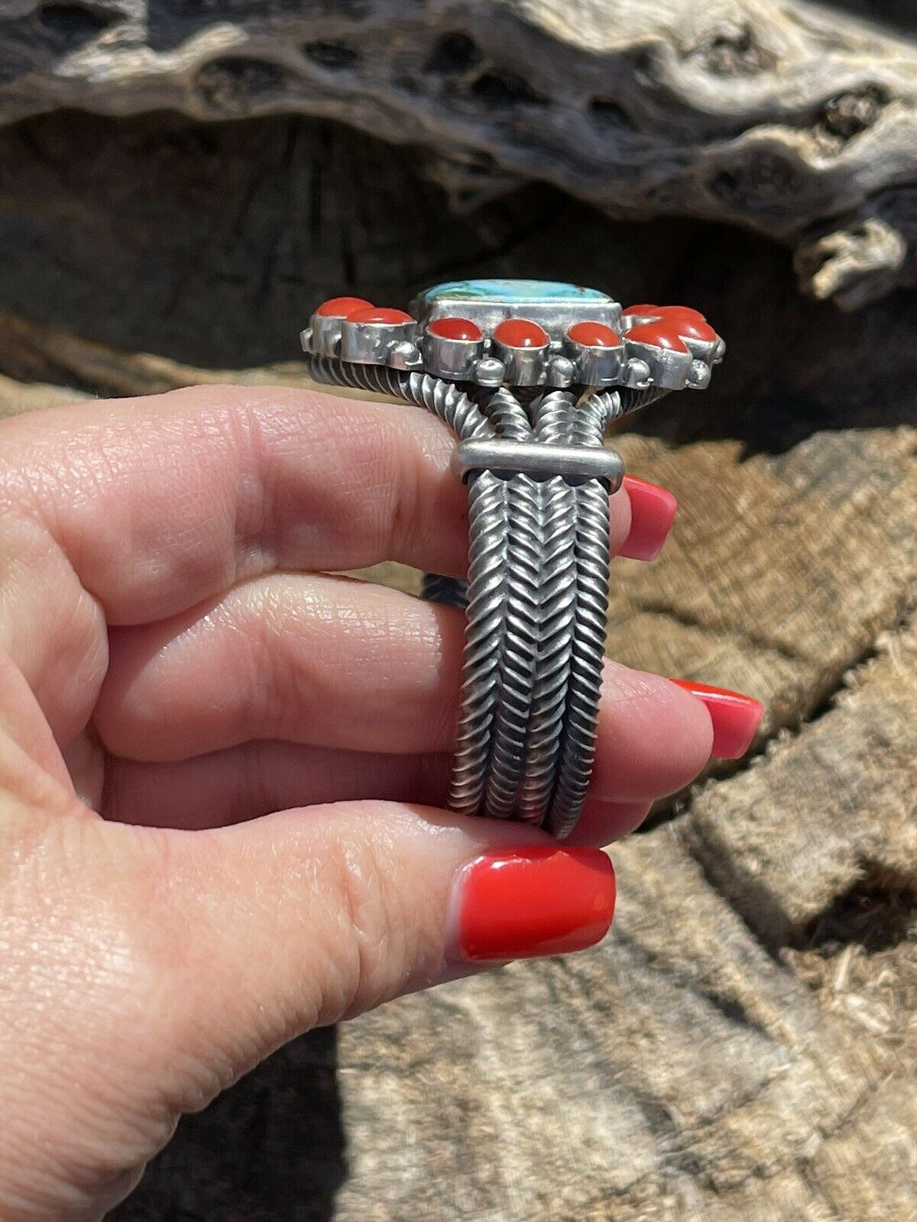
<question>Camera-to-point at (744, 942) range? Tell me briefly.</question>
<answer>About 190 millimetres.</answer>
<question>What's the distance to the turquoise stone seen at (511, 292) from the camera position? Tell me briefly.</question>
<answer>Maybe 190 millimetres.</answer>
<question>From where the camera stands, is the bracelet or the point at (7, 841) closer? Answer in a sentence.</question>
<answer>The point at (7, 841) is closer to the camera.</answer>
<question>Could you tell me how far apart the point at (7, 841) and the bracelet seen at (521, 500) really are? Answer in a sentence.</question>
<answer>I'd say 58 millimetres.</answer>
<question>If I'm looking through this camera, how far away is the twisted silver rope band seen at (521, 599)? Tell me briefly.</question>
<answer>Depth: 157 millimetres.</answer>
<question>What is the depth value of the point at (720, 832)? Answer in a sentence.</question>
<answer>The depth is 196 millimetres.</answer>
